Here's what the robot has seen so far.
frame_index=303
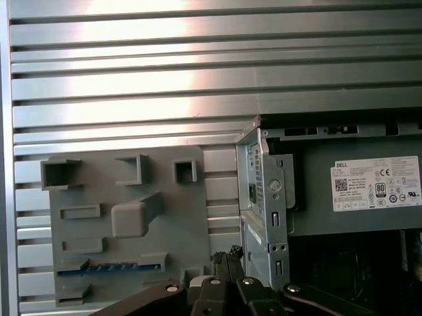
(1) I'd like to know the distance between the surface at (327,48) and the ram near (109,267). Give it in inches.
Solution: Best guess: 17.4 inches.
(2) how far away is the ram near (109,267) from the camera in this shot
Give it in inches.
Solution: Around 13.9 inches.
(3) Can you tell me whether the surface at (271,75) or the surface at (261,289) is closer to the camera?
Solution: That would be the surface at (261,289).
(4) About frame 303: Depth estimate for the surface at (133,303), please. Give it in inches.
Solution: The depth is 3.6 inches.
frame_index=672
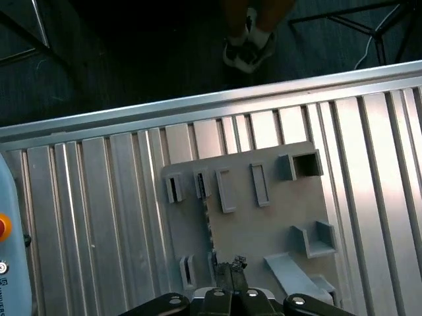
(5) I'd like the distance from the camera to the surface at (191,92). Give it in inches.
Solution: Roughly 46.2 inches.
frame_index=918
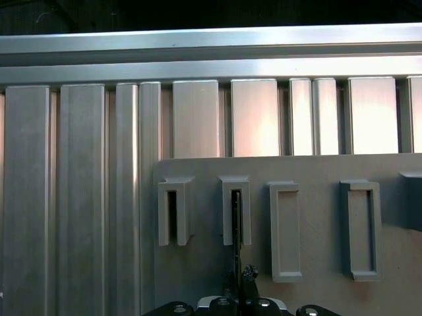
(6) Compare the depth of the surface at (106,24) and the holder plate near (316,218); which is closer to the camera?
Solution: The holder plate near (316,218) is the nearer one.
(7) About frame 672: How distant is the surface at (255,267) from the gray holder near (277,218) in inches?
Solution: About 2.8 inches.
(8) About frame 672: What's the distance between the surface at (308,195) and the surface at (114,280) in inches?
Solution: Approximately 11.3 inches.
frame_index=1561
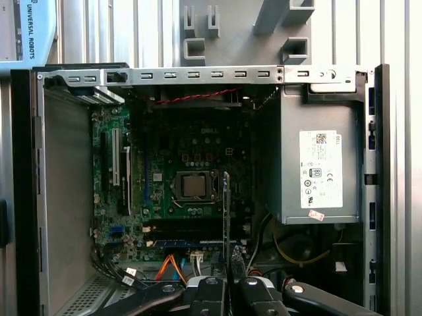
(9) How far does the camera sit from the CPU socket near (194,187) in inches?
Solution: Its depth is about 15.6 inches.
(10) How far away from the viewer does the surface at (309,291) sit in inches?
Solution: Approximately 4.2 inches.
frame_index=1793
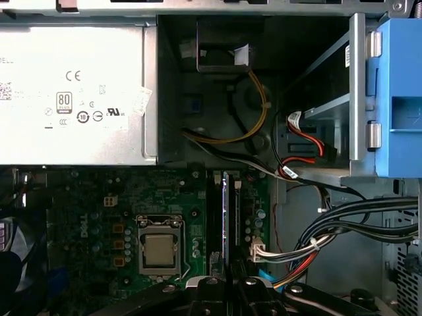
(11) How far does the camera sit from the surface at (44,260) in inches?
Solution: Depth: 9.3 inches.
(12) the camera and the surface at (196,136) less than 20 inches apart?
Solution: yes
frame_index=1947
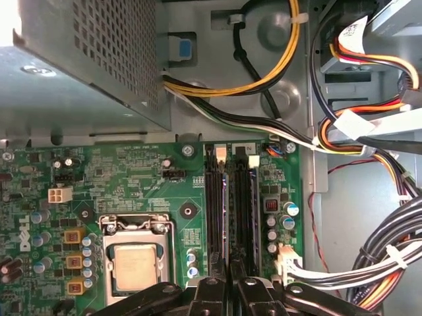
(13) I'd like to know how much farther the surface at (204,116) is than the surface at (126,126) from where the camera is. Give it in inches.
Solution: Roughly 1.4 inches.
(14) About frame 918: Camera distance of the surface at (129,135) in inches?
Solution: Depth: 6.9 inches.
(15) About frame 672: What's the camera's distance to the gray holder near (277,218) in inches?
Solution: About 13.7 inches.
